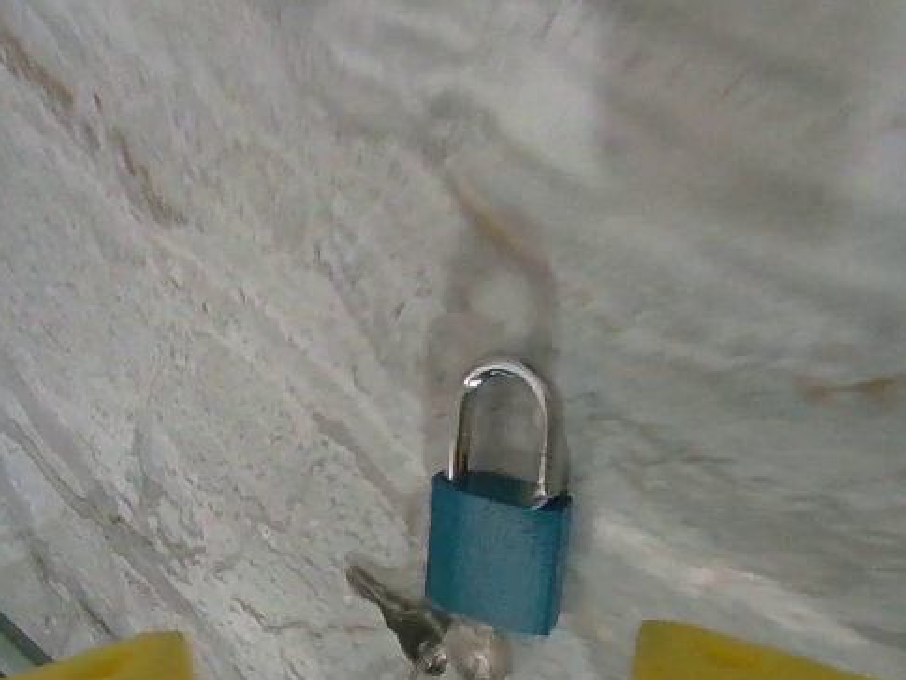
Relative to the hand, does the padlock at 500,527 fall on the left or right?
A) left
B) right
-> B
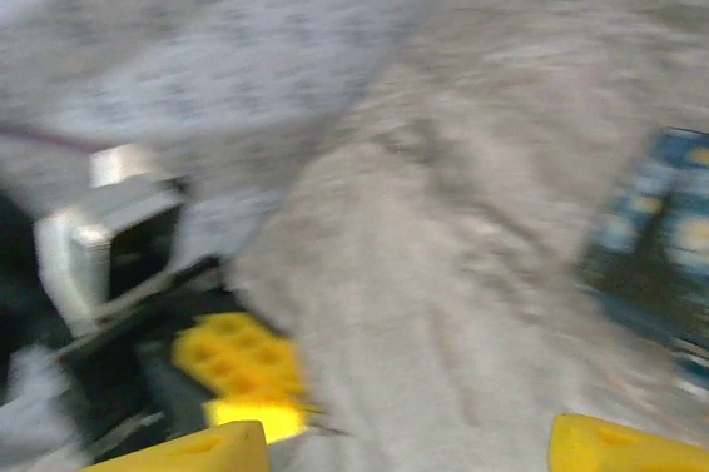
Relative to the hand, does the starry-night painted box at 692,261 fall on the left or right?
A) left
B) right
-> B
